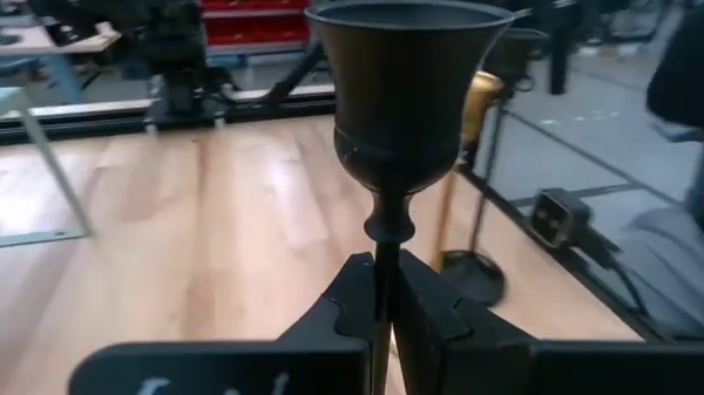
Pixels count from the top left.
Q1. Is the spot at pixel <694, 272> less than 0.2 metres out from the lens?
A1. no

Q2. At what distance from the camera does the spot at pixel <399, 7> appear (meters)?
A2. Somewhere near 0.092 metres.

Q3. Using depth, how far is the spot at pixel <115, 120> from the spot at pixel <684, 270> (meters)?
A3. Best guess: 0.959 metres.

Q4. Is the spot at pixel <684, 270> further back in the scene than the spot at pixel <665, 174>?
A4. no

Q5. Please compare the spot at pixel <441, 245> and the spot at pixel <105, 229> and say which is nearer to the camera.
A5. The closer one is the spot at pixel <441, 245>.

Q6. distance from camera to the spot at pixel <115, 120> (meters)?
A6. Depth: 0.621 metres.

